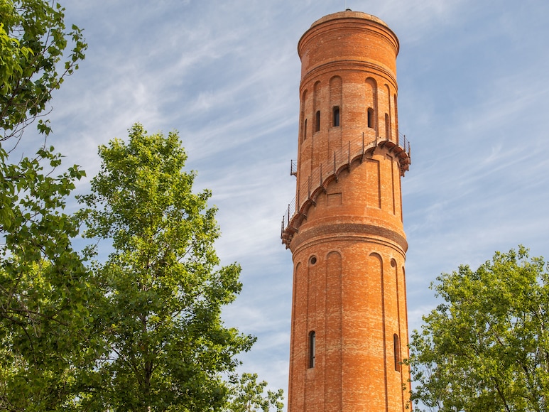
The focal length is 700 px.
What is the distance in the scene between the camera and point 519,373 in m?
18.5

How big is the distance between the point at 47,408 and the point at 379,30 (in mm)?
24940

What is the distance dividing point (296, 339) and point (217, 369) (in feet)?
42.3

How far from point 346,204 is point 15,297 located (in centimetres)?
2084

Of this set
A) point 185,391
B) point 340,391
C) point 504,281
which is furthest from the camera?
point 340,391

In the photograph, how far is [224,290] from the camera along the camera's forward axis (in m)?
17.8

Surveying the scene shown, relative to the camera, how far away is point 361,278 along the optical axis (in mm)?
29443

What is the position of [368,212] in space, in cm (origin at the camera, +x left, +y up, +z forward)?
(-409, -26, 3054)

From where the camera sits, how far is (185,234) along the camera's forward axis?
60.2 ft

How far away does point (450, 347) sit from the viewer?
20113 millimetres

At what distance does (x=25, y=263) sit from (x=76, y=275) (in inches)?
30.4

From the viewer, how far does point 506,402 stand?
18.4 metres

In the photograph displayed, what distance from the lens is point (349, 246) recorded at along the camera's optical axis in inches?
1179

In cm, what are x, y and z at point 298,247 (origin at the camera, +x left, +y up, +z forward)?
(-109, -188, 3173)

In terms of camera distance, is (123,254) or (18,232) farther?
(123,254)

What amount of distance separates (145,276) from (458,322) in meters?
9.12

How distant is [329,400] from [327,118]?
42.0 feet

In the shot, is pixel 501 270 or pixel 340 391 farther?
pixel 340 391

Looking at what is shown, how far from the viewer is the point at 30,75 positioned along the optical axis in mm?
11212

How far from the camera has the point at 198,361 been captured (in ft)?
56.7

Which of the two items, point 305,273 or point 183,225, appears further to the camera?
point 305,273

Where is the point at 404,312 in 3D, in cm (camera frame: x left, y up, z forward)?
(-567, -463, 3049)

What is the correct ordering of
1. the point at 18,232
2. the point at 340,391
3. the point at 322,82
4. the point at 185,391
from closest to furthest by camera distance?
the point at 18,232, the point at 185,391, the point at 340,391, the point at 322,82
